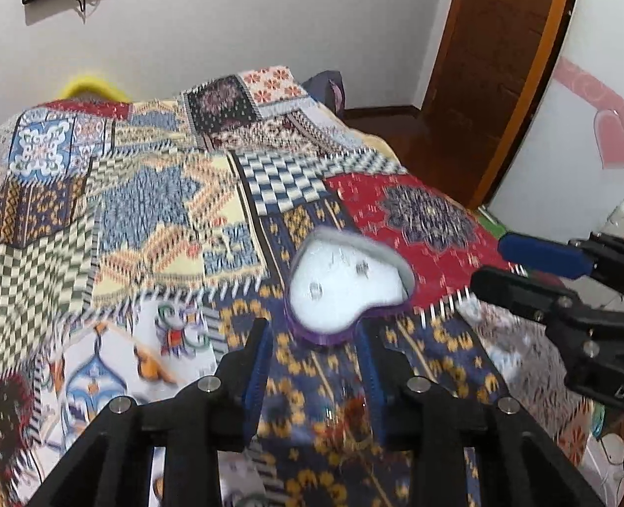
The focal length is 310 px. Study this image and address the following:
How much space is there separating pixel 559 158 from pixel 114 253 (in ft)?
4.104

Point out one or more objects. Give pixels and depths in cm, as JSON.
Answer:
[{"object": "patchwork quilt", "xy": [156, 208], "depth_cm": 27.6}, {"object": "brown door", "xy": [503, 31], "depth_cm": 110.7}, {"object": "heart-shaped purple jewelry box", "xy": [346, 290], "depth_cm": 22.7}]

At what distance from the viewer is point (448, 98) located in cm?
167.4

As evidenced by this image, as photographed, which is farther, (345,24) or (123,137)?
(345,24)

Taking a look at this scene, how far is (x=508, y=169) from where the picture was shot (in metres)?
1.009

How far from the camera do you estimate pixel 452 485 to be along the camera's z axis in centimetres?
4.3

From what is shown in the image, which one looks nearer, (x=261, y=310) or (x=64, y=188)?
(x=261, y=310)

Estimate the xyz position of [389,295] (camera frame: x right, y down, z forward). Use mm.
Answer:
(57, 31, 217)

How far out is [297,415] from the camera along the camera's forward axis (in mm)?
180

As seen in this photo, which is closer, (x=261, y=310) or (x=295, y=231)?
(x=261, y=310)

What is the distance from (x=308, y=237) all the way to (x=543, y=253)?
17.5 centimetres

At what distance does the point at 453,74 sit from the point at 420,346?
2002 mm

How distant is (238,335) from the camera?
0.721 ft

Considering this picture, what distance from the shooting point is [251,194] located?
0.312 m

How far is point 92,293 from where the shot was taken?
0.212 meters

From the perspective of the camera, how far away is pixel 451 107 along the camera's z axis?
1.687 meters

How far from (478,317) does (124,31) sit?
140.3 cm

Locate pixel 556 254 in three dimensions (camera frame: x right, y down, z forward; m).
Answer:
(0.131, 0.001, 0.124)
